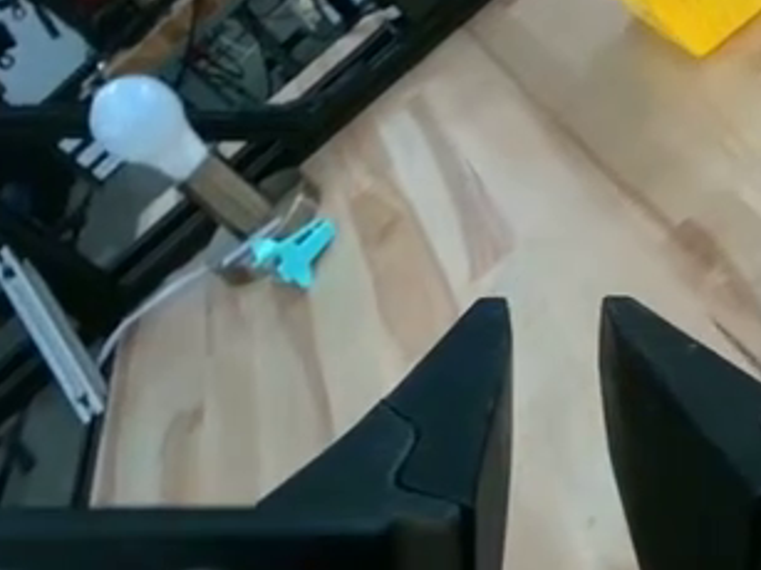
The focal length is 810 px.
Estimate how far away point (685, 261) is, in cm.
33.5
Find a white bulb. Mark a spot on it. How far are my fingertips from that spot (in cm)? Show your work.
Where the fingertips would meet: pixel (571, 340), depth: about 10.9 cm
White bulb: pixel (142, 132), depth: about 52.4 cm
Forward = object depth - fingertip depth = 52.4 - 10.9 = 41.5 cm
Right of the fingertips: about -23.8 cm
Down from the fingertips: about -6.4 cm
Straight-line distance = sqrt(forward^2 + right^2 + down^2) = sqrt(41.5^2 + (-23.8)^2 + (-6.4)^2) = 48.3 cm
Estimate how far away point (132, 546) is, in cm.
3.3
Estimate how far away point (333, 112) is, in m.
0.650
